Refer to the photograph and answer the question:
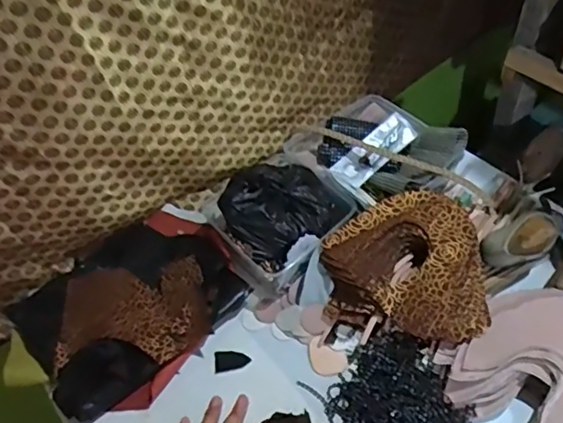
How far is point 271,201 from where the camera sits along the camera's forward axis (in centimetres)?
68.6

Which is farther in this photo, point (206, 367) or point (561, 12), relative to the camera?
point (561, 12)

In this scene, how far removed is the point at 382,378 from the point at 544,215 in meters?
0.315

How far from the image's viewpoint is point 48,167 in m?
0.634

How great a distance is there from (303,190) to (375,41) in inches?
12.64

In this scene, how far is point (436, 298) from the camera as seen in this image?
61.3 centimetres

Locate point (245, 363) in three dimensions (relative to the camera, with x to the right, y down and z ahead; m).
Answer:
(-0.043, 0.184, 0.659)

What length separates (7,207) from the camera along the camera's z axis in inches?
25.22

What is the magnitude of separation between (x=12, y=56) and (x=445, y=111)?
992mm

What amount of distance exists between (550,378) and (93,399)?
0.497m

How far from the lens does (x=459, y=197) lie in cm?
77.0

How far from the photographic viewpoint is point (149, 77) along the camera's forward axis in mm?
655

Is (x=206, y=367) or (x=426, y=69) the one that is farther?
(x=426, y=69)

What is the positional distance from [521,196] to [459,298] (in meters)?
0.252

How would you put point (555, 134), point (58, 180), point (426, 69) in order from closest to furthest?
point (58, 180), point (555, 134), point (426, 69)

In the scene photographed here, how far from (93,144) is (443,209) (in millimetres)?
438

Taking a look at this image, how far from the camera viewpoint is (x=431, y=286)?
0.622 m

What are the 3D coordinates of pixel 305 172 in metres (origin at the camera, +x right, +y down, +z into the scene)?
(0.033, -0.054, 0.750)

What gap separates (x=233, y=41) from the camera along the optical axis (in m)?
0.689

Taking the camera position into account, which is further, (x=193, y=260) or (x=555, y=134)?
(x=555, y=134)

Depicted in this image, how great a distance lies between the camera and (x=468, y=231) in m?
0.655

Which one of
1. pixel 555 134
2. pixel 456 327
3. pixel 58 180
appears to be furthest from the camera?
pixel 555 134

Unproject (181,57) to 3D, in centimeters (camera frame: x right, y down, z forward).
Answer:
(-12.2, -18.9, 66.3)
